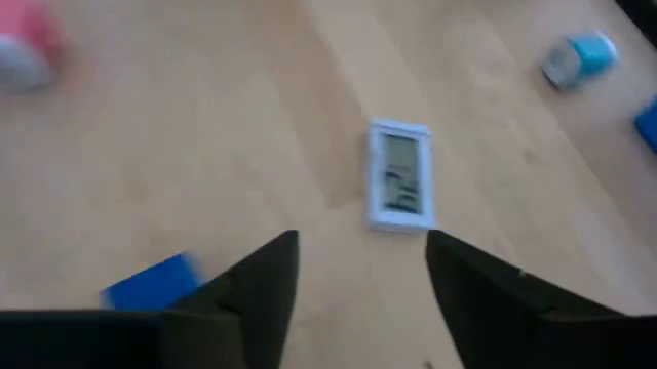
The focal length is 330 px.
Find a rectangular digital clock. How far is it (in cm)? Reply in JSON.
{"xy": [400, 183], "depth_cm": 18.2}
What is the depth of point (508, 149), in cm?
22.4
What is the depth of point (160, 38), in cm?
19.9
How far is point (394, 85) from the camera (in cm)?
22.3
